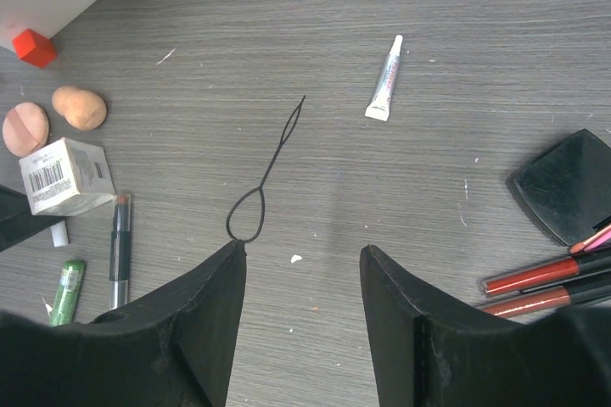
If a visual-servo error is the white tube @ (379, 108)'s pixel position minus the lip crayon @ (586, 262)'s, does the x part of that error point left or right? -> left
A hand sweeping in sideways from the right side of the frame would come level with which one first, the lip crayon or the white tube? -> the lip crayon
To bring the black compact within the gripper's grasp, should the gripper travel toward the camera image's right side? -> yes
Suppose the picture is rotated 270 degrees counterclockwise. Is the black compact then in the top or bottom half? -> bottom
